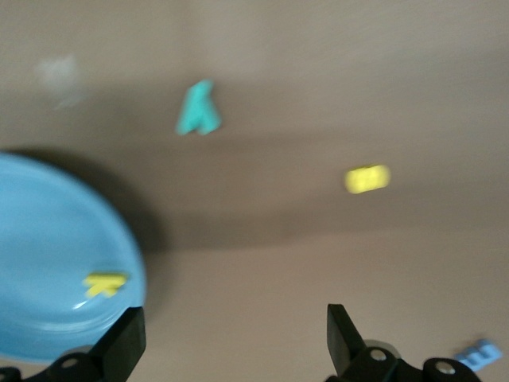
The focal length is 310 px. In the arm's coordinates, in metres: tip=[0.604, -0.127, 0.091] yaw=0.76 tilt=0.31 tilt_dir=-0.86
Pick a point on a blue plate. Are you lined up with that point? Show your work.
Blue plate: pixel (62, 235)
Spot straight below the gripper: (245, 224)
Error right in the picture ≈ -0.152 m
Error up in the picture ≈ -0.005 m
Picture right, in the arm's axes = (cos(yaw), sin(yaw)) = (cos(0.76), sin(0.76)) = (0.725, 0.689)
Picture up, in the arm's axes = (-sin(yaw), cos(yaw)) = (-0.689, 0.725)
Move = error right * picture right + error up * picture up = -0.152 * (0.725, 0.689) + (-0.005) * (-0.689, 0.725) = (-0.107, -0.108) m
Goal = tip + move = (0.604, -0.127) + (-0.107, -0.108) = (0.497, -0.235) m
Length of the move = sqrt((-0.107)^2 + (-0.108)^2) = 0.152 m
Lined up (within 0.02 m)? 0.152 >= 0.02, so no
